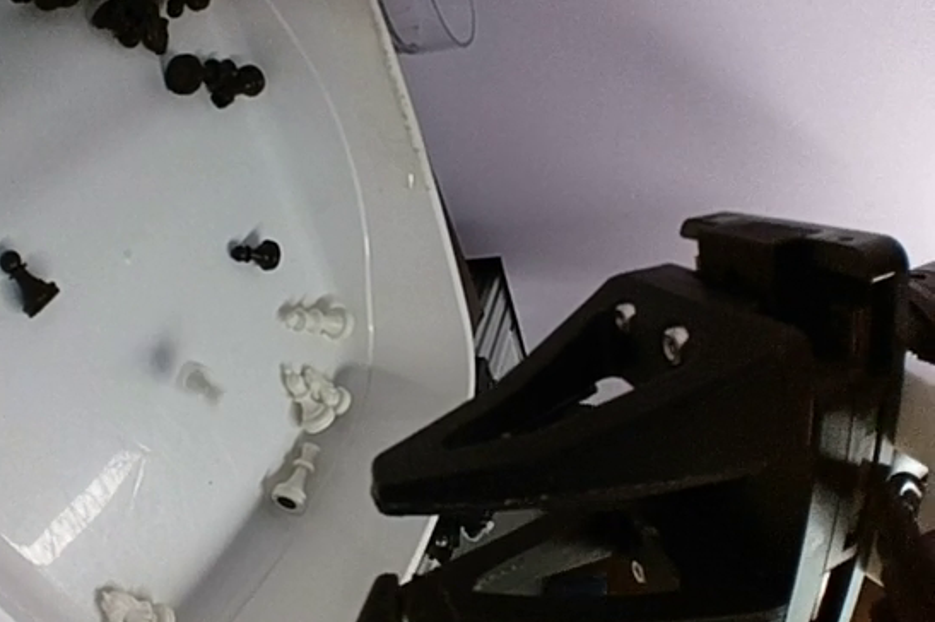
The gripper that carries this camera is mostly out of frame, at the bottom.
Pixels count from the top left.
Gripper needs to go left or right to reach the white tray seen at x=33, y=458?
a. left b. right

a

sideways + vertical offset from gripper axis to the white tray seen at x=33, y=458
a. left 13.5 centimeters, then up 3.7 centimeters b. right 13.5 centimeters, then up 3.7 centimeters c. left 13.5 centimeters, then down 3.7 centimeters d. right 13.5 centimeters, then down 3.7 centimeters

c

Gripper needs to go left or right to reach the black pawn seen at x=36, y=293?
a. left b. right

a

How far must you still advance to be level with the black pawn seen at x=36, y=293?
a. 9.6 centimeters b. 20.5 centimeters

a

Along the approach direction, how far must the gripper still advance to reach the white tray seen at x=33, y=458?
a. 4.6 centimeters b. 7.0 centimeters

b

